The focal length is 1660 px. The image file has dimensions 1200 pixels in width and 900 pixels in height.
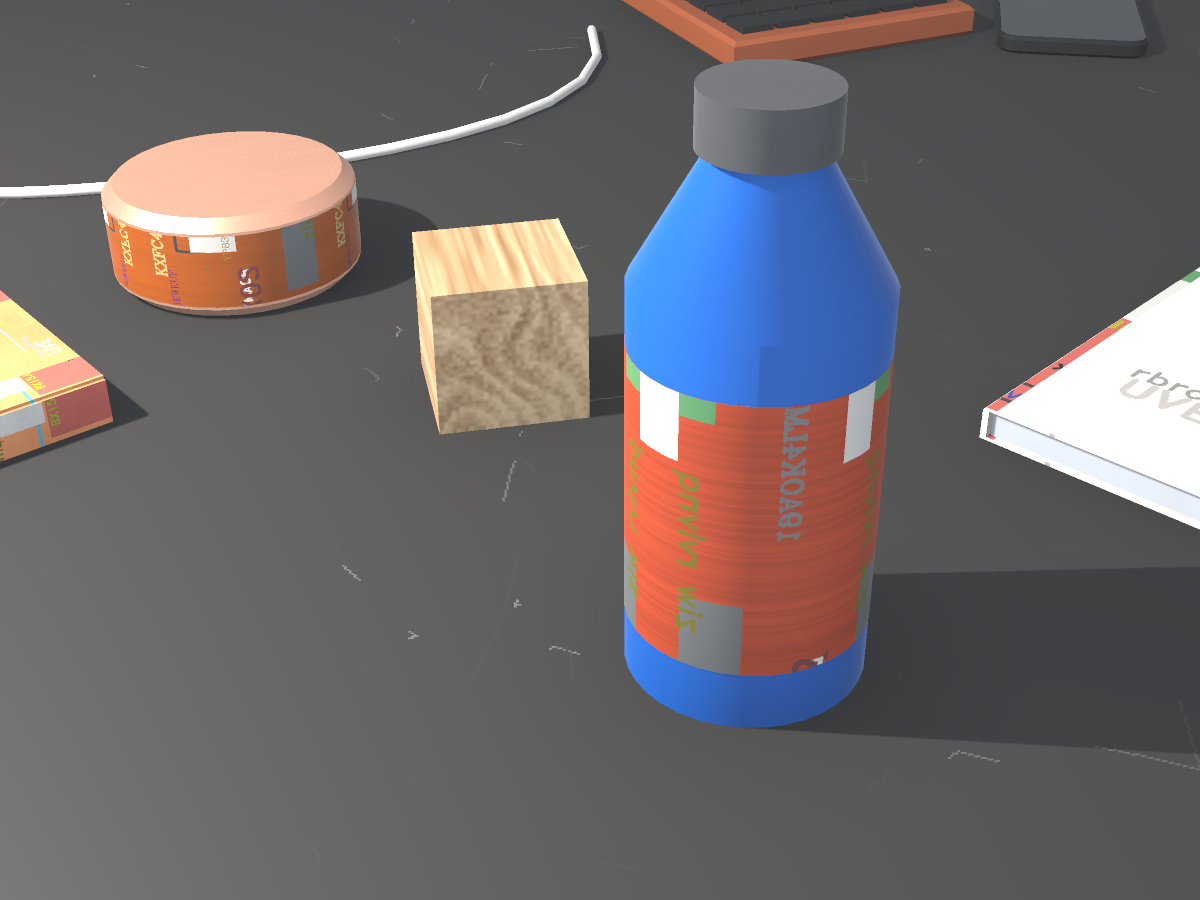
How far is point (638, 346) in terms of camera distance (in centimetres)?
34.0

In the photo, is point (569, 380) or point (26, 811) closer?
point (26, 811)

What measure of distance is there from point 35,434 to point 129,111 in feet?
0.922

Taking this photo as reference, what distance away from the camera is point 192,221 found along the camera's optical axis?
0.530 metres

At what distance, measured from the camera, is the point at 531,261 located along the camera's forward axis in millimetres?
478

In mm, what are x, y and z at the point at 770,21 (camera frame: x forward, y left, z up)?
(760, -78, 197)

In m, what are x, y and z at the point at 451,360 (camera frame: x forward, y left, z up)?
(0.470, 0.042, 0.025)

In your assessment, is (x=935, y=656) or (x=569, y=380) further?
(x=569, y=380)

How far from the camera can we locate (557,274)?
1.543 feet

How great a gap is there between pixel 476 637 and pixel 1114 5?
55.9cm

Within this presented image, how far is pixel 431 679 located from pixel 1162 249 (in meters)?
0.335

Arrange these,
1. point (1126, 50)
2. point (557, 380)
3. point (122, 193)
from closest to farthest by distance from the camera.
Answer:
point (557, 380), point (122, 193), point (1126, 50)

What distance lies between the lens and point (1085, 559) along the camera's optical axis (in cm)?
42.7

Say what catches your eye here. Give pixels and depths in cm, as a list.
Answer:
- can (232, 222): 53.0 cm
- bottle (756, 409): 32.9 cm

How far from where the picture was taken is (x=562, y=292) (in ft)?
1.531

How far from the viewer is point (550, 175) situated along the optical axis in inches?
25.57

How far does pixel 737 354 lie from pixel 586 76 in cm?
44.2

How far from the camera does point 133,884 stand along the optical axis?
0.334 m
